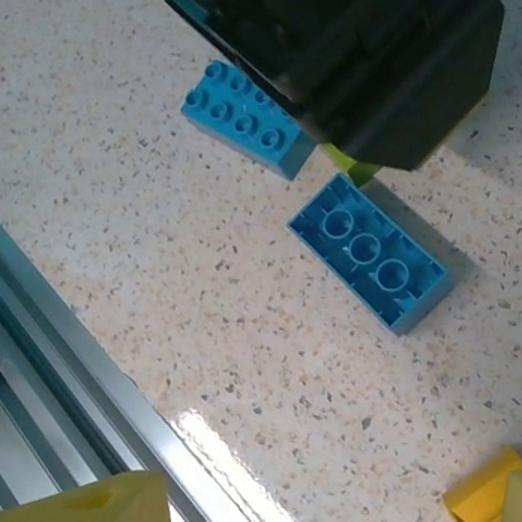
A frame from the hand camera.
Question: From the camera's view, the orange brick @ (486, 504) is on which side of the blue brick @ (369, 254): right or left?
Answer: Right

Question: To tow the orange brick @ (486, 504) farther from the blue brick @ (369, 254), which way should the robot drag it, left or right?
Answer: Right

